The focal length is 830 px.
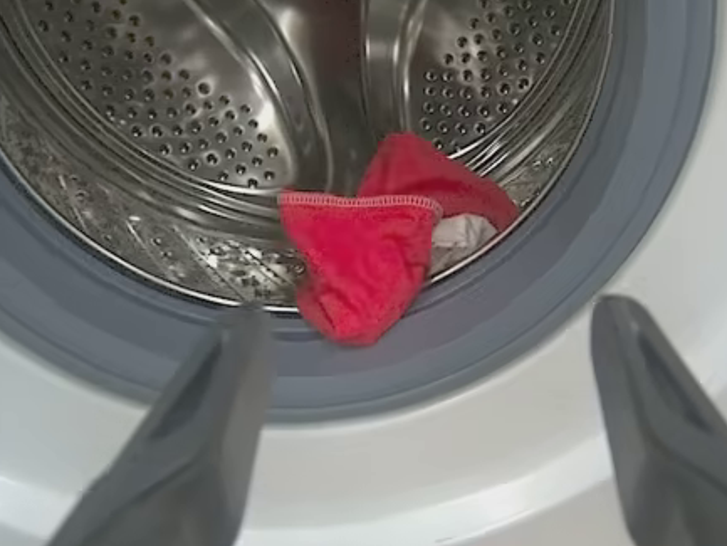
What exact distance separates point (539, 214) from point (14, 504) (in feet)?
0.904

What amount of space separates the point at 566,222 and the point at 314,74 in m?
0.350

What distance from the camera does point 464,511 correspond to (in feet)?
1.383

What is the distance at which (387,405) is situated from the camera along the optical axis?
1.298ft

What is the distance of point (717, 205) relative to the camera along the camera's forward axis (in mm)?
342

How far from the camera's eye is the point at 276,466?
41.0 centimetres

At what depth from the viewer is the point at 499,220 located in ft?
1.481

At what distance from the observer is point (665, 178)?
1.086 ft

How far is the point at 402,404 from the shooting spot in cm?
39.5

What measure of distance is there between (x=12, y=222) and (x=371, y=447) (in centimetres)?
19.3

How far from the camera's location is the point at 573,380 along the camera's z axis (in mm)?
391

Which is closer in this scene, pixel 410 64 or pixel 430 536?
pixel 430 536

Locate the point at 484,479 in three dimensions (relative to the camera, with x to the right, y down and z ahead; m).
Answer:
(0.061, 0.103, 0.420)

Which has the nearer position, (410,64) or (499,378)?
(499,378)

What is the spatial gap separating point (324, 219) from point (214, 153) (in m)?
0.282

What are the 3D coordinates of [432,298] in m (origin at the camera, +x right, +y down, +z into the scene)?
(0.034, 0.013, 0.411)
